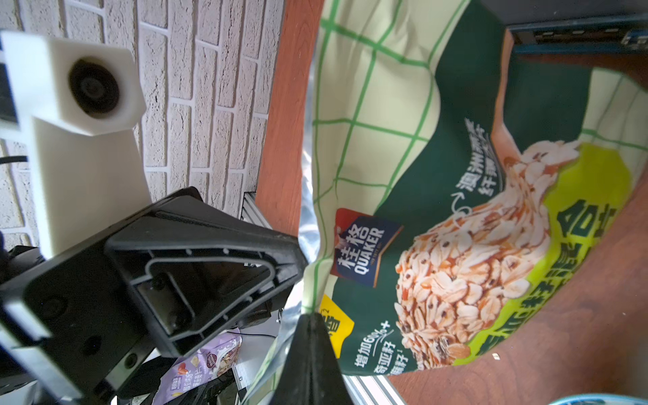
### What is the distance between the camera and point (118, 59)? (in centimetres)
10.4 centimetres

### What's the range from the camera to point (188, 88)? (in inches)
19.4 inches

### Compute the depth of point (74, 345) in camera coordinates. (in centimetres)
8.6 centimetres

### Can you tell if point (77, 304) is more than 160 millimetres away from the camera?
No

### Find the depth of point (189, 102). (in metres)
0.504 metres

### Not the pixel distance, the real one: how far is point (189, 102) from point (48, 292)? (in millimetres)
516 millimetres

